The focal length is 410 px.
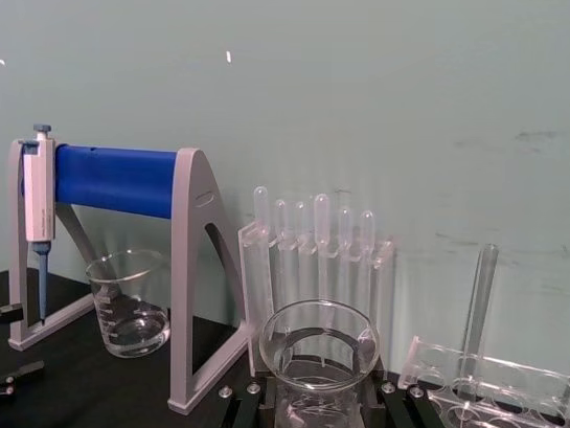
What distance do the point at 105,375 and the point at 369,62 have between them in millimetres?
468

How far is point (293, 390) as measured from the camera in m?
0.140

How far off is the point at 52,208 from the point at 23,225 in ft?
0.241

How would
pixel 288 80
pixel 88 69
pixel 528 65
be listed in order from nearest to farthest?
1. pixel 528 65
2. pixel 288 80
3. pixel 88 69

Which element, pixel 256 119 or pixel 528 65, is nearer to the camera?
pixel 528 65

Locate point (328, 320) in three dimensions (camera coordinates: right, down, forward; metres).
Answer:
(0.018, 0.043, 0.165)

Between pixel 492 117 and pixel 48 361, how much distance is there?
1.921ft

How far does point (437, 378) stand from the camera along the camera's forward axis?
0.436 m

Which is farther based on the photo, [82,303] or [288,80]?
[82,303]

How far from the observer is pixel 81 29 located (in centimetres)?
55.1

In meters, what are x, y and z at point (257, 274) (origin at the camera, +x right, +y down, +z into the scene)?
(-0.030, 0.068, 0.460)

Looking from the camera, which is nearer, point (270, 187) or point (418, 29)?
point (418, 29)

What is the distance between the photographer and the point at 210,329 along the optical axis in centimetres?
58.7

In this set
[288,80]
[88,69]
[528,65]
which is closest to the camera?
[528,65]

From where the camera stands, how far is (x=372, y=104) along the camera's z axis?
396 millimetres

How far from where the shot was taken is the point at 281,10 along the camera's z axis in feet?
1.348

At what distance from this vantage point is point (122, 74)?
1.774 ft

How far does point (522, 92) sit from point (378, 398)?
0.302 metres

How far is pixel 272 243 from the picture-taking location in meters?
0.421

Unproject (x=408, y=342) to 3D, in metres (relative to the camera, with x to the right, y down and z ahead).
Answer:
(0.141, 0.146, 0.459)

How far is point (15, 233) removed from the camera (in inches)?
21.17

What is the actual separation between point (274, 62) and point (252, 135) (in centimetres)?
8.4

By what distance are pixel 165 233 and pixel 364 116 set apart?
341 millimetres
